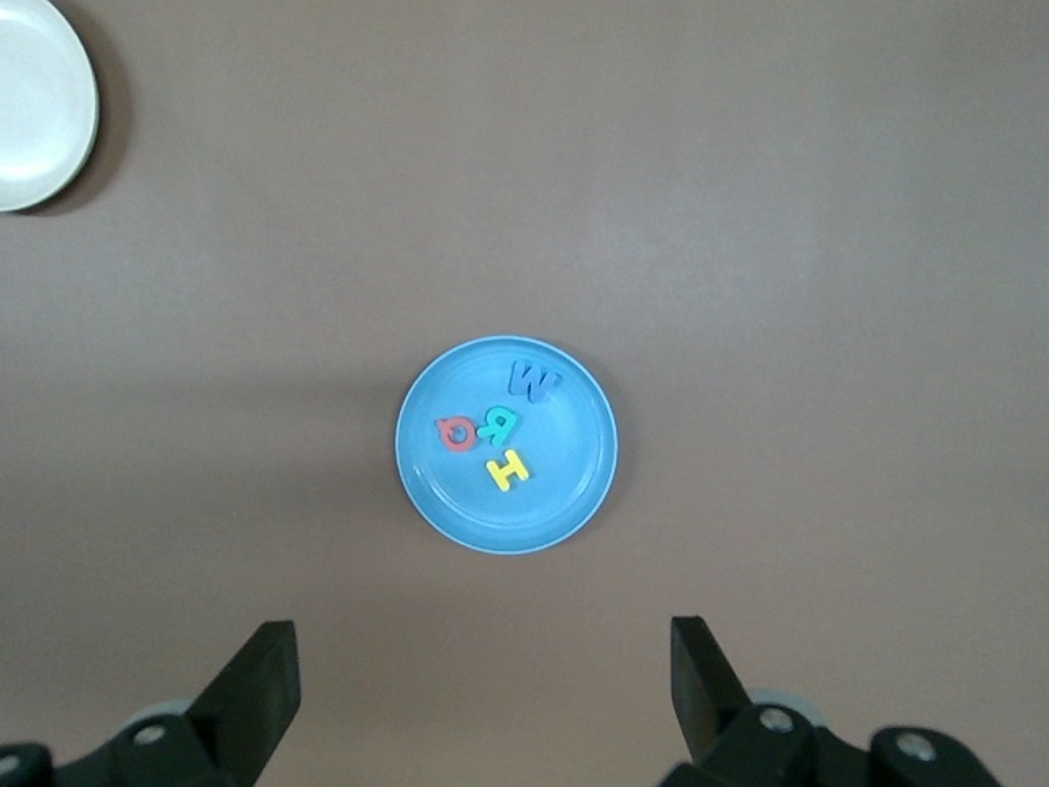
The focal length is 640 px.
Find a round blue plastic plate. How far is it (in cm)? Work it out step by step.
Position in the image: (508, 443)
Edges: (395, 445), (617, 445)
Size in the image = 617 − 395 = 222 px
Physical size ≈ 19.8 cm
Distance = focal length × physical size ÷ size in the image = 640 × 19.8 ÷ 222 = 57.1 cm
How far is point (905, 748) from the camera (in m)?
0.095
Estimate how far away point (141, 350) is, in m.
0.596
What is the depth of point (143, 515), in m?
0.615
